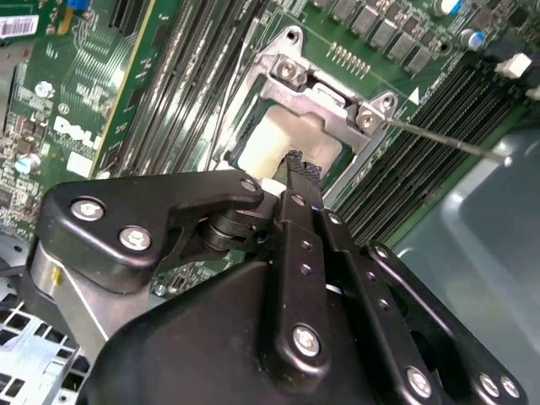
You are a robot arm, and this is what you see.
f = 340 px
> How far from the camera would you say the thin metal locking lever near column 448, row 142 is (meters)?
About 0.121 meters.
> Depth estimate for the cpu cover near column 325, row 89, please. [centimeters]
15.4 centimeters.
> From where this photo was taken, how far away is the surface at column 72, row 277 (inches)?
2.7 inches, roughly.
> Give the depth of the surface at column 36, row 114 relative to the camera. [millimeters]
That's 171 millimeters.
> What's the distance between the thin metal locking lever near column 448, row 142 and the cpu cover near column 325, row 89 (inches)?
It's about 2.3 inches.
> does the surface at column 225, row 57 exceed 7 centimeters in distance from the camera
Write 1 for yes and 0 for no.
1
